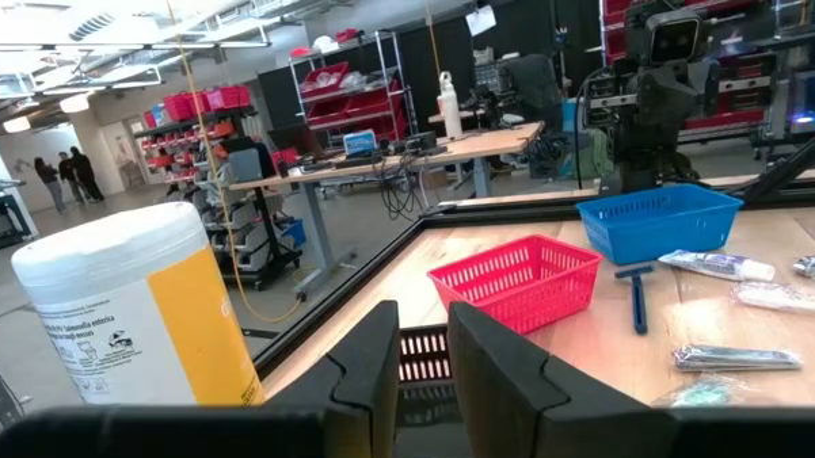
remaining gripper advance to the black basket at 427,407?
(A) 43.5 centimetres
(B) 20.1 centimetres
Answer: B
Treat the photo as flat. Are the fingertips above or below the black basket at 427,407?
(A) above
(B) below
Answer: A
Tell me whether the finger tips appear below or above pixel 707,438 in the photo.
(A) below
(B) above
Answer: B
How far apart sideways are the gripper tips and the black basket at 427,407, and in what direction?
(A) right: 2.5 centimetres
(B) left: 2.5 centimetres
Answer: A
